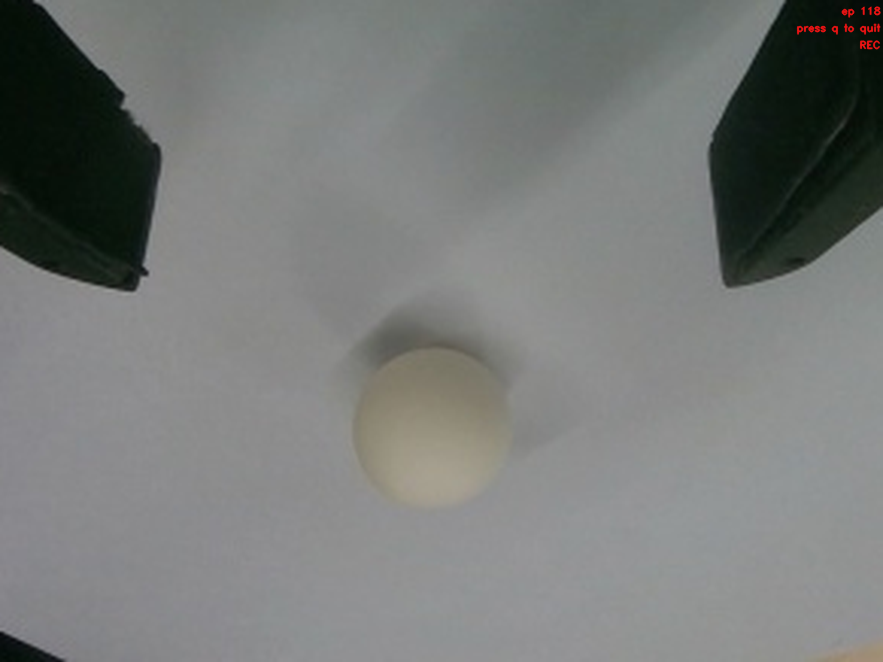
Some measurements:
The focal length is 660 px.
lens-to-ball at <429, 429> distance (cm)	15.2
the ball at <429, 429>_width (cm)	3.8
